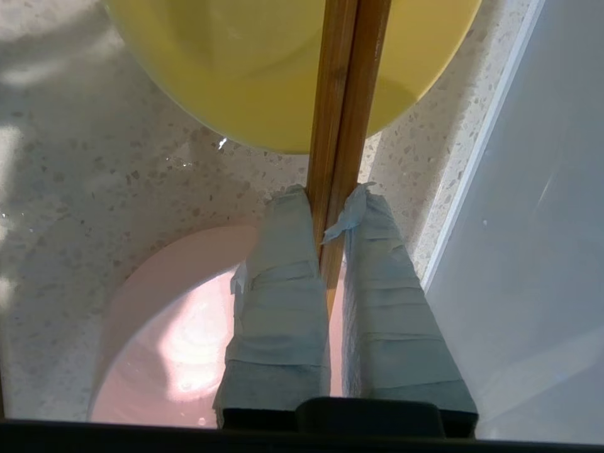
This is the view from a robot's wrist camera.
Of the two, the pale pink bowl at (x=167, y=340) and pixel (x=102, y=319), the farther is the pale pink bowl at (x=167, y=340).
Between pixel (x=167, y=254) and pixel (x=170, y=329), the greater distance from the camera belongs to pixel (x=170, y=329).
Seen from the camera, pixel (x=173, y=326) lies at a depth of 19 cm.
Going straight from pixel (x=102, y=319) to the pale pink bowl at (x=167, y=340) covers 4 cm.
